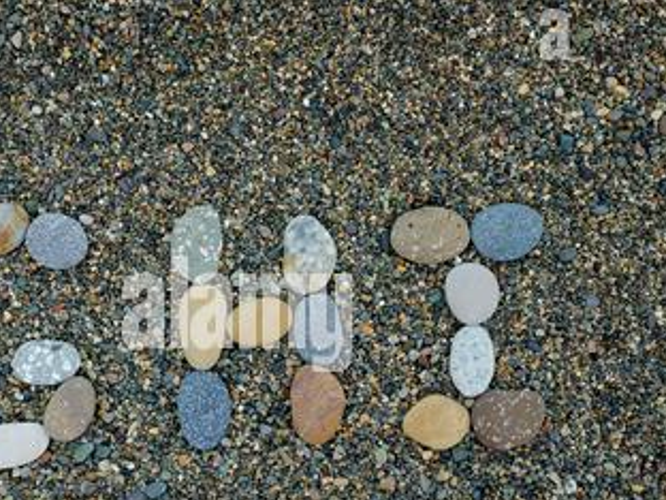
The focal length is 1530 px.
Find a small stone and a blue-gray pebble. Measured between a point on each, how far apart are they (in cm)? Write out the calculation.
Small stone: at (203, 325), depth ≈ 95.0 cm
Blue-gray pebble: at (203, 409), depth ≈ 94.4 cm
Difference in the image plane ≈ 5.1 cm
Depth difference = 95.0 - 94.4 = 0.6 cm
Total distance = √(difference in the image plane² + depth difference²) = √(5.1² + 0.6²) = 5.1 cm
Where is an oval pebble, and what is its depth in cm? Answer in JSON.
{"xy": [308, 255], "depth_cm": 94.9}
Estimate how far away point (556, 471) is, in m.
0.945
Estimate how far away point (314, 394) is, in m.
0.942
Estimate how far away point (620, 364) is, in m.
0.946
